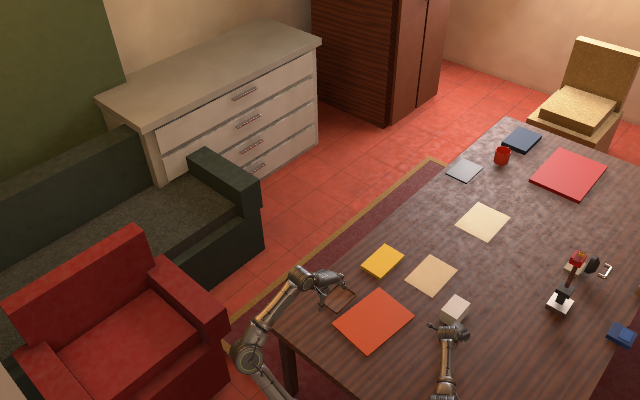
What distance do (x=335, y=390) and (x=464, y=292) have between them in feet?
3.355

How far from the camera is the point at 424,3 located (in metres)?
4.639

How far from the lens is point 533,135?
370.1 centimetres

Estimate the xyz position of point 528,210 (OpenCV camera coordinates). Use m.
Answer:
(1.266, 0.064, 3.174)

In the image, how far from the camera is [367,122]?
5338 millimetres

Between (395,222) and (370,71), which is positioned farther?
(370,71)

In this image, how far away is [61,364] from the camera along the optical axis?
101.85 inches

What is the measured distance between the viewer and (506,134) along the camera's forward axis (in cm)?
377.8

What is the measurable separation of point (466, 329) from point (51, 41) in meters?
3.018

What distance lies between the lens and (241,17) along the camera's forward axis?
4926mm

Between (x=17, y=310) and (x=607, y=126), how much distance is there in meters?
4.514

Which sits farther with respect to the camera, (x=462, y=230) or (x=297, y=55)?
(x=297, y=55)

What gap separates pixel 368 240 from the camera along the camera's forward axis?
118.63 inches

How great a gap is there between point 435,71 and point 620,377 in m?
3.319

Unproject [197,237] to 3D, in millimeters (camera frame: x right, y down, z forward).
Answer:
(-820, 251, 3500)

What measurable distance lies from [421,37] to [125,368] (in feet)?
12.336

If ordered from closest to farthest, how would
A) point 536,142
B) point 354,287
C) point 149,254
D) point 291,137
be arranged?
1. point 354,287
2. point 149,254
3. point 536,142
4. point 291,137

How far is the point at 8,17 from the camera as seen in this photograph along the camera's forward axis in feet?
10.128

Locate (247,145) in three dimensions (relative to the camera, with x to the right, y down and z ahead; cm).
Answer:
(-59.3, -44.6, 427.8)

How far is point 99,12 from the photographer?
3479mm

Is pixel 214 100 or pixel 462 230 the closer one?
pixel 462 230

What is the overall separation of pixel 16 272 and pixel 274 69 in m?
2.305

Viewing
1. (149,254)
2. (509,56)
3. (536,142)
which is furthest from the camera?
(509,56)
